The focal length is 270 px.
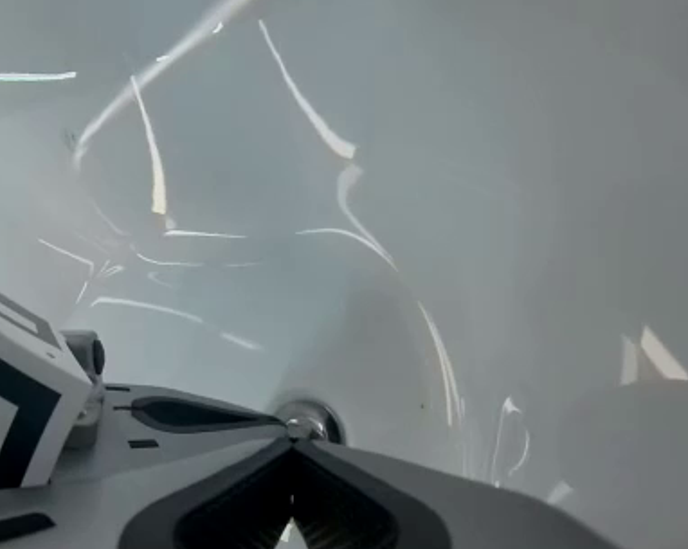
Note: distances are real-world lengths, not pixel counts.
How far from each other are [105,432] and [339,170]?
176 millimetres

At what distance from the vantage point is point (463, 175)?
0.135 metres

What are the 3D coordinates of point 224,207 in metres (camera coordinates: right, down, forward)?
(-0.094, -0.056, 0.204)

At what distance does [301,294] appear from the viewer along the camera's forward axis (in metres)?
0.186

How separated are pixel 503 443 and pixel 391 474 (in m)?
0.094

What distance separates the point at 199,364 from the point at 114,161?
24.1 centimetres

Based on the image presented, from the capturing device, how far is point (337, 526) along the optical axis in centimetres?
6.4

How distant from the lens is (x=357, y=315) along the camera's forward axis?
0.167 m

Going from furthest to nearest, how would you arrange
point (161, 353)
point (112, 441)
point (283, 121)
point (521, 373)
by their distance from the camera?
1. point (161, 353)
2. point (283, 121)
3. point (521, 373)
4. point (112, 441)

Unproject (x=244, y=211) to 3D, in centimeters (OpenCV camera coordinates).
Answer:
(-7.5, -5.0, 19.7)

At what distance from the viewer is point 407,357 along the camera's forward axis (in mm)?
149

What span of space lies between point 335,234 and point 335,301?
0.137 ft

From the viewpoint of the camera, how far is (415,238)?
0.478 ft

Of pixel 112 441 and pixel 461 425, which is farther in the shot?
pixel 461 425

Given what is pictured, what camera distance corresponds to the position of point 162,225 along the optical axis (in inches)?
8.97

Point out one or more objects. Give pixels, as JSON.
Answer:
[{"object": "stopper", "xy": [312, 423]}]

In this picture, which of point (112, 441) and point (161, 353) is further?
point (161, 353)

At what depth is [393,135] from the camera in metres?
0.145
